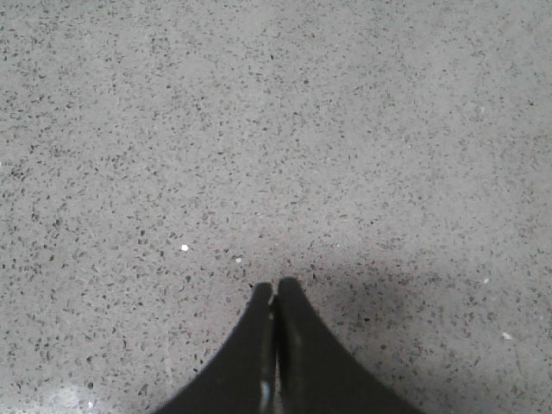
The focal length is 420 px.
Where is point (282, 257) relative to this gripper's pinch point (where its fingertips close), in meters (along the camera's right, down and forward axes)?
(0.002, -0.001, 0.101)

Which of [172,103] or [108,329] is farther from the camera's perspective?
[172,103]

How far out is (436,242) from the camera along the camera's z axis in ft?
0.76

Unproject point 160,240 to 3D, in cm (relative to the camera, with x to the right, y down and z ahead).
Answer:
(-5.6, 2.2, 21.3)

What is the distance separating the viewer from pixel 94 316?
0.20m

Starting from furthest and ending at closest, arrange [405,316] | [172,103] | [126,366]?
1. [172,103]
2. [405,316]
3. [126,366]

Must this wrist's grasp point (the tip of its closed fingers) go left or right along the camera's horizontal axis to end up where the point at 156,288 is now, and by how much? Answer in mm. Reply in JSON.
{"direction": "left", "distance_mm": 59}

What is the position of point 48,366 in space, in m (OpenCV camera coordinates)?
(-0.098, 0.074, 0.187)

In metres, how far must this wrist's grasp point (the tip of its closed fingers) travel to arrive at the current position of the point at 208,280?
0.10

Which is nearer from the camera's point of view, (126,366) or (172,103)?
(126,366)

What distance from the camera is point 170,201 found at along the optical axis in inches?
8.71

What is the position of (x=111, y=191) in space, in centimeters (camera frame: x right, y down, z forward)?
(-8.3, -0.3, 22.0)

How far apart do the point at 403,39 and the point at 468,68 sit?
0.153 ft

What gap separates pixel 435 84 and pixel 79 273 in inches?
9.20

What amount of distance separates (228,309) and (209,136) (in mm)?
95

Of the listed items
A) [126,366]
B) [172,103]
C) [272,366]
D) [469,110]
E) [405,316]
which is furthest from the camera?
[469,110]

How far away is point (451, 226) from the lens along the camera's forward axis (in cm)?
23.6

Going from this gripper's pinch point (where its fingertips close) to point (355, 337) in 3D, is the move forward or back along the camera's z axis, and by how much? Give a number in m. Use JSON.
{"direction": "forward", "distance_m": 0.090}

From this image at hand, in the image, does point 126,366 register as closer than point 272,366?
No

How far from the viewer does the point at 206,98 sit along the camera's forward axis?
24.8 centimetres

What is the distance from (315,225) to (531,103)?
17.0 centimetres

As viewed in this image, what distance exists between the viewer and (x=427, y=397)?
0.658 ft

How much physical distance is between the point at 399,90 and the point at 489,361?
0.16m

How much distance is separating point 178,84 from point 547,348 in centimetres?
24.3

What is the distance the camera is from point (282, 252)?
0.22 metres

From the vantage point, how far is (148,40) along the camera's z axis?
25.9 cm

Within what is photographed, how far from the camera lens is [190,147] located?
0.769ft
